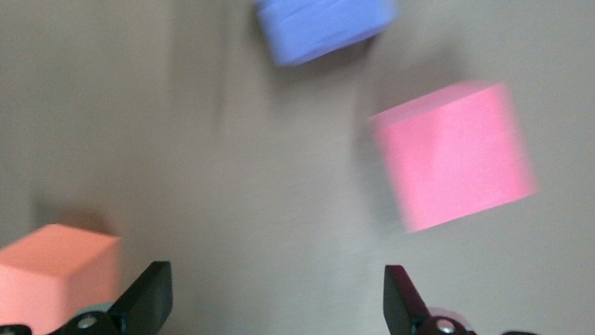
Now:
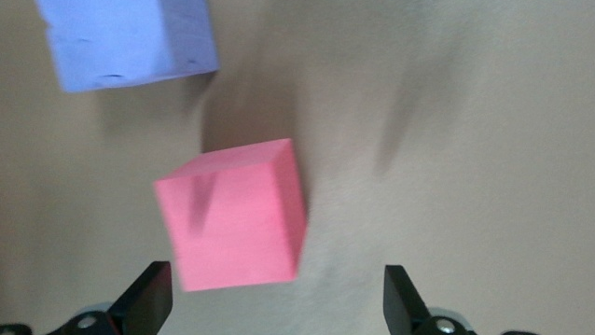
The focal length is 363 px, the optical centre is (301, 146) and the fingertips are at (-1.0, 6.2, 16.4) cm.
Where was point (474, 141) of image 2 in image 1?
out of view
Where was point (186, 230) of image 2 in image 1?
[416, 168]
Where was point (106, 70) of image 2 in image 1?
[329, 30]
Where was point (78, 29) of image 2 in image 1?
[298, 0]
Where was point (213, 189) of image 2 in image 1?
[438, 127]
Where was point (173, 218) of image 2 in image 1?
[404, 159]
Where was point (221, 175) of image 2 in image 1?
[445, 113]
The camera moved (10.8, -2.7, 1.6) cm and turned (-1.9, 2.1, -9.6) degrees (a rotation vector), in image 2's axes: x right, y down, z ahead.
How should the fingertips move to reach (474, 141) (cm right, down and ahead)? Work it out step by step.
Match in image 1: out of view, so can't triangulate
Depth by eye ~ 20.7 cm
Right of the camera = (x - centre x) * depth / focal length = (474 - 301) * 20.7 / 363 = 9.9 cm
Down from the camera = (y - centre y) * depth / focal length = (141 - 146) * 20.7 / 363 = -0.3 cm
Offset = (right, down, depth) - fingertips = (9.9, -0.3, 20.7) - (-1.0, 6.2, 16.4) = (10.9, -6.5, 4.3) cm
If I closed now, would that point be between the fingertips? no
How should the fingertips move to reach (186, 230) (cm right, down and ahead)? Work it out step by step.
Match in image 1: (416, 168)
Lens distortion: small
With the camera's turn undone = (416, 168) rotated by (1.9, -2.1, 9.6) degrees = (397, 173)
Parallax in x = 397 - 186 = 211 px
Pixels from centre = 397 - 301 = 96 px
Depth = (focal length * move right - pixels from centre * move ahead) / parallax = (363 * 10.8 - 96 * 1.6) / 211 = (3920.4 - 153.6) / 211 = 3766.8 / 211 = 17.9 cm
Right of the camera = (x - centre x) * depth / focal length = (186 - 301) * 17.9 / 363 = -5.7 cm
Down from the camera = (y - centre y) * depth / focal length = (230 - 146) * 17.9 / 363 = 4.1 cm
Offset = (right, down, depth) - fingertips = (-5.7, 4.1, 17.9) - (-1.0, 6.2, 16.4) = (-4.7, -2.1, 1.5) cm
If I closed now, would that point be between the fingertips? no
